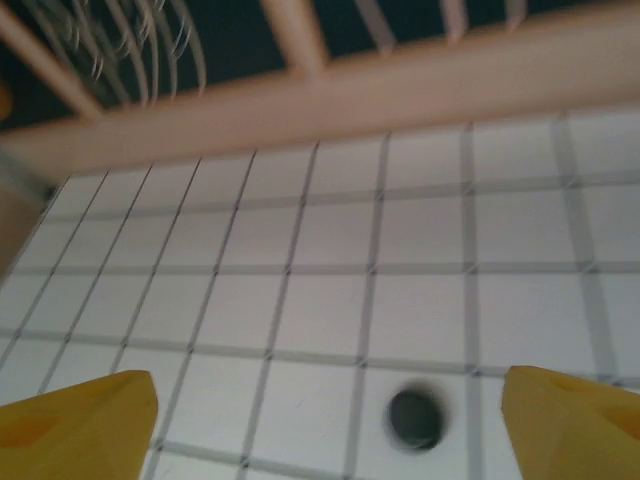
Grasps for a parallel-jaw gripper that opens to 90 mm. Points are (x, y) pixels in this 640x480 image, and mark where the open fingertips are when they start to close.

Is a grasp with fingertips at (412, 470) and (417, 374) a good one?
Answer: Yes

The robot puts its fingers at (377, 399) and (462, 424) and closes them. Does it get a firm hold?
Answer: Yes

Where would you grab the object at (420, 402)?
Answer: [[383, 446], [448, 395]]

